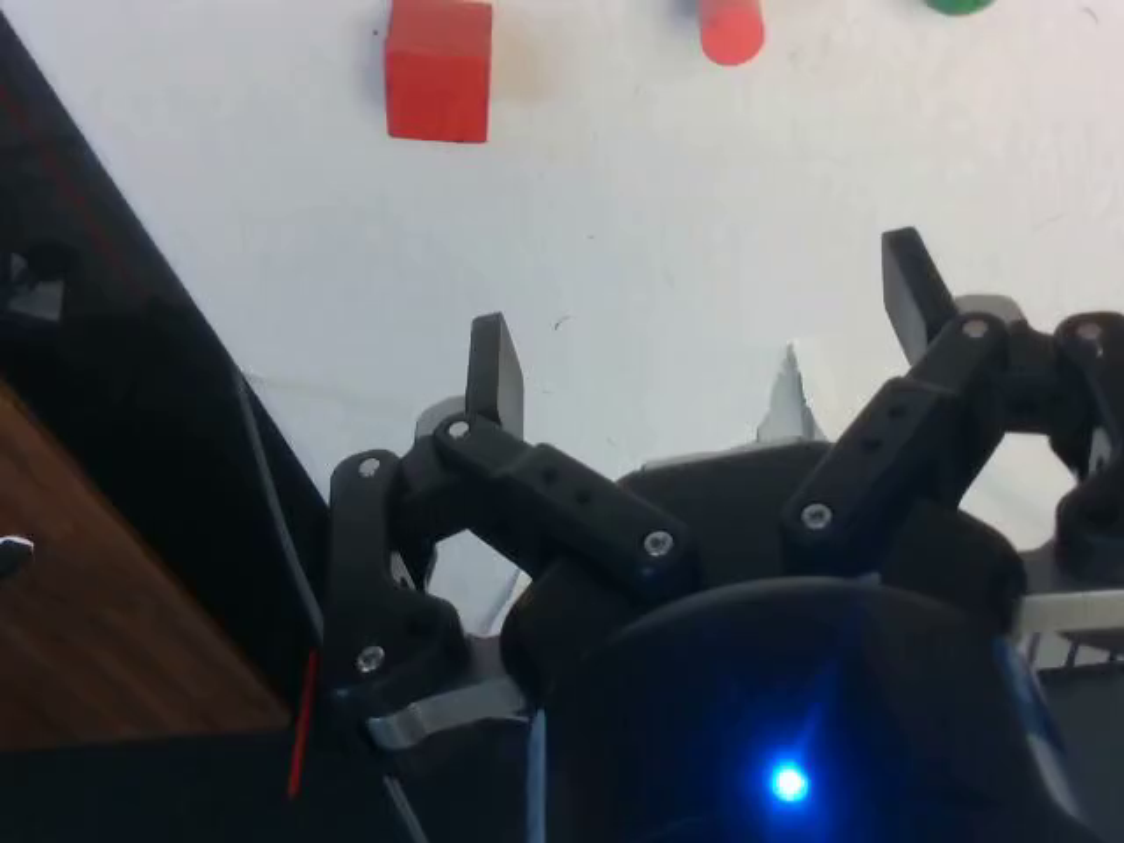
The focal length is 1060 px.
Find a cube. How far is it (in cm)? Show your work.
Position in the image: (439, 39)
Endpoints: (385, 71), (489, 71)
Apparent span = 489 − 385 = 104 px
Physical span ≈ 4.9 cm
Distance from the camera = focal length × physical span ÷ apparent span = 1060 × 4.9 ÷ 104 = 49.9 cm
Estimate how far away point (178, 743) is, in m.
1.25
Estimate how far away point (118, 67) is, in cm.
56.4
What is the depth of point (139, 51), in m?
0.56
